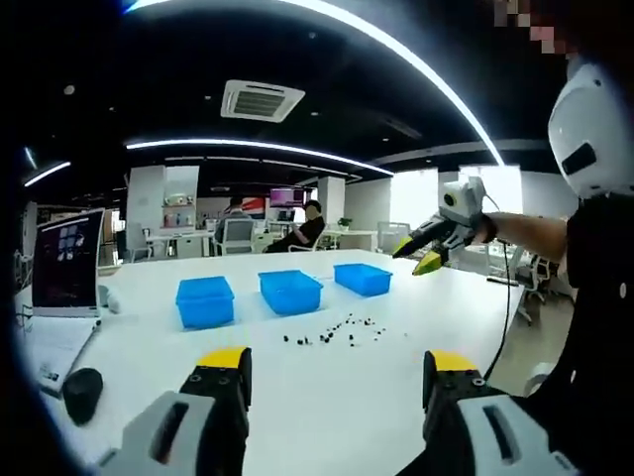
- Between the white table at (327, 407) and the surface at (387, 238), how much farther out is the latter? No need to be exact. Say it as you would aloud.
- two hundred thirty-two centimetres
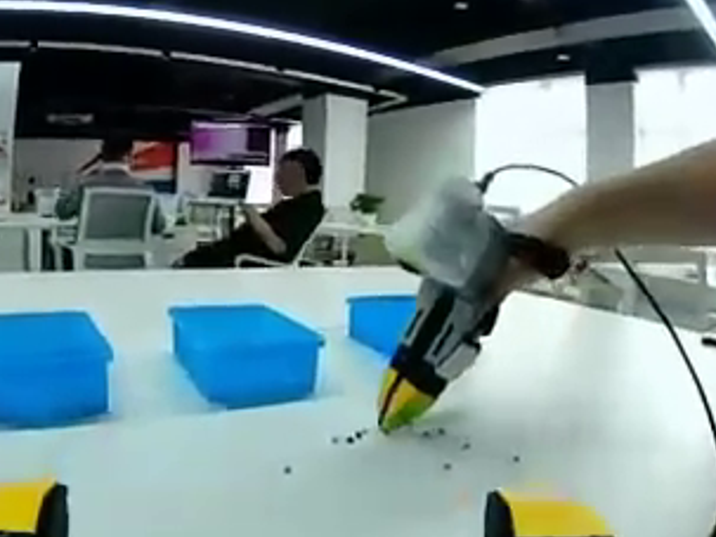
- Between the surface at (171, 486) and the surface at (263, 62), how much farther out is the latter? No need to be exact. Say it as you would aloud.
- four hundred twenty-four centimetres
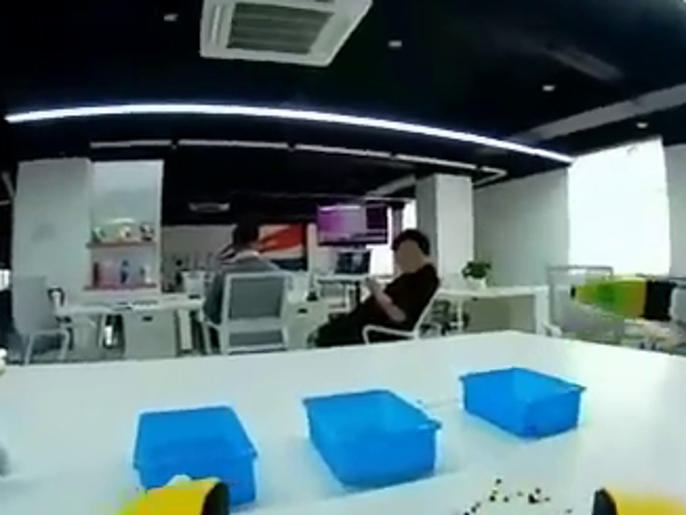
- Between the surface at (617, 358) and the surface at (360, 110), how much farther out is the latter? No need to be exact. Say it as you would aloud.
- three hundred eleven centimetres
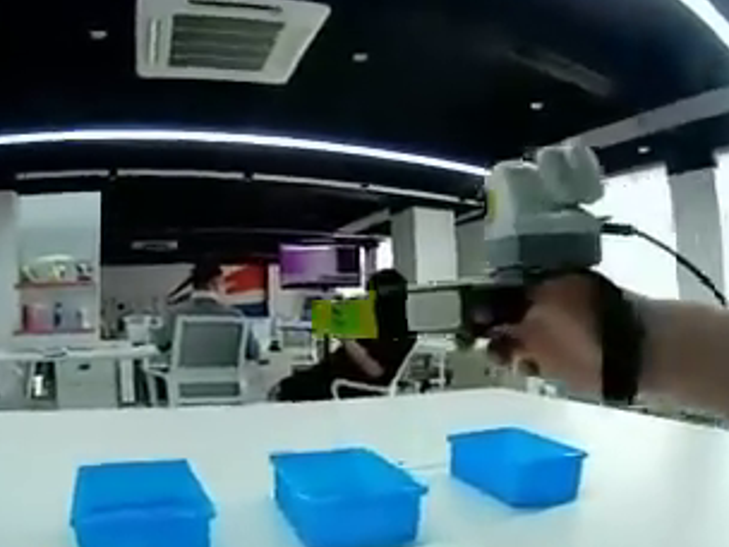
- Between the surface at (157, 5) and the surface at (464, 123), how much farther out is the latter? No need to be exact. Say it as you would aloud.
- one hundred ninety centimetres
